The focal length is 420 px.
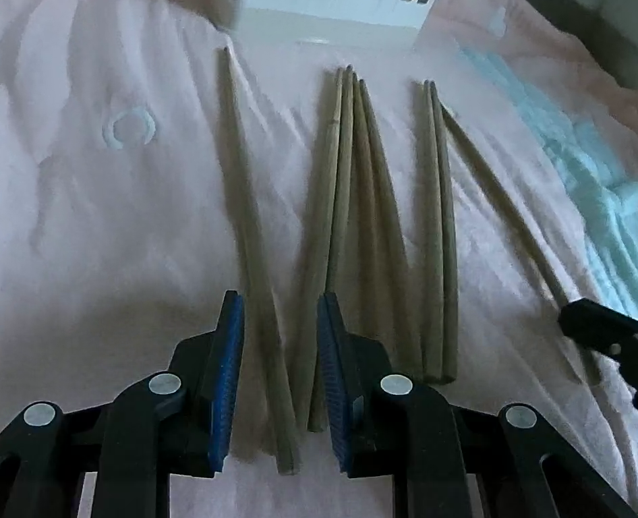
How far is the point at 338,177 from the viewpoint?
0.201 meters

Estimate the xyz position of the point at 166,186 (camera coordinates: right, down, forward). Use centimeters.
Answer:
(-6.4, -2.9, 16.3)

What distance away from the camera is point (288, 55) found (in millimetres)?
262

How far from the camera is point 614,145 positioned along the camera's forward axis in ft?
1.352

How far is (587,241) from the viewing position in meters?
0.260

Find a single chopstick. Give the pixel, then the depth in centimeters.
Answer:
(253, 237), 16.4 centimeters

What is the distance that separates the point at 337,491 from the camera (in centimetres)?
12.0

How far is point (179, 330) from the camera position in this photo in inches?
5.22

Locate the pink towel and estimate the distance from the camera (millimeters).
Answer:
[7, 237], 123 millimeters

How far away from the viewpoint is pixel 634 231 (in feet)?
1.003

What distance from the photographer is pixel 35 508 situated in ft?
0.139

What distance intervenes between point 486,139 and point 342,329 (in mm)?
246

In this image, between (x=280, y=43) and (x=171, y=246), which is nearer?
(x=171, y=246)

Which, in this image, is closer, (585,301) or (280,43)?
(585,301)

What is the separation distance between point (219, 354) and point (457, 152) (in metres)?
0.224

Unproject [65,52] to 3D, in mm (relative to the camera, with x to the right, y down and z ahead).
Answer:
(-151, -120, 191)

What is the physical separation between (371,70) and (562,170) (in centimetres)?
18.4

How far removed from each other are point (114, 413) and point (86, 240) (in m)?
0.094

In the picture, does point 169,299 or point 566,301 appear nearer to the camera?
point 169,299
